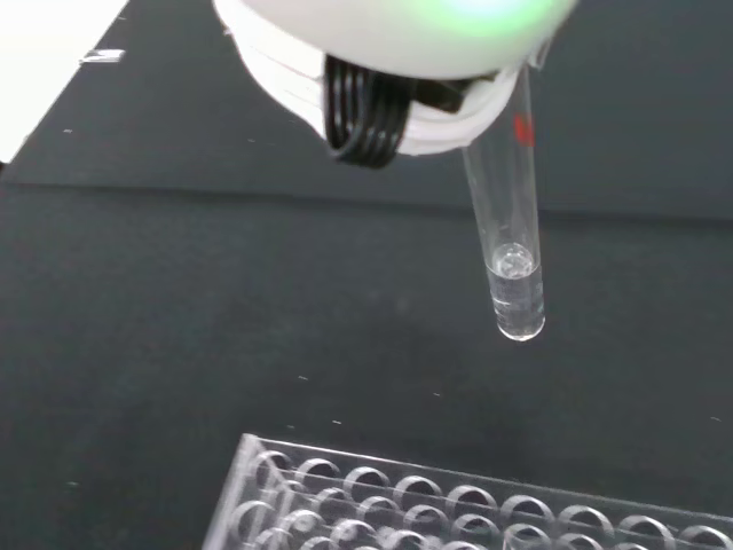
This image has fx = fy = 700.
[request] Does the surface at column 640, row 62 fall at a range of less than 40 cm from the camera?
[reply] nope
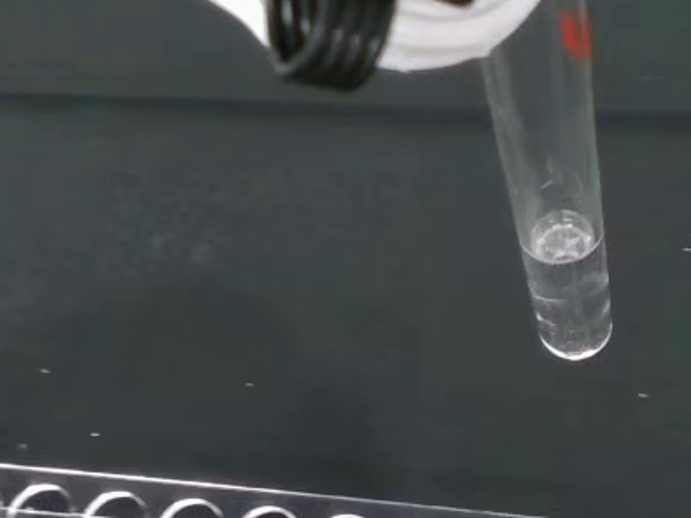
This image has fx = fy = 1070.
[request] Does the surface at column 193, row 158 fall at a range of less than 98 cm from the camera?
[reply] yep
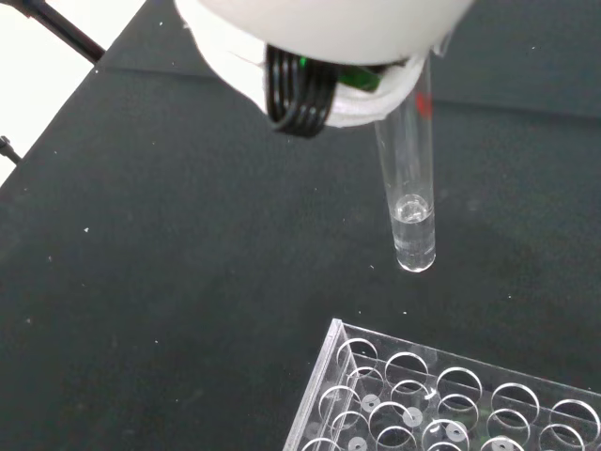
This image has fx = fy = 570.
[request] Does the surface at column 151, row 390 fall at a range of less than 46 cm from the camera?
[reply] yep
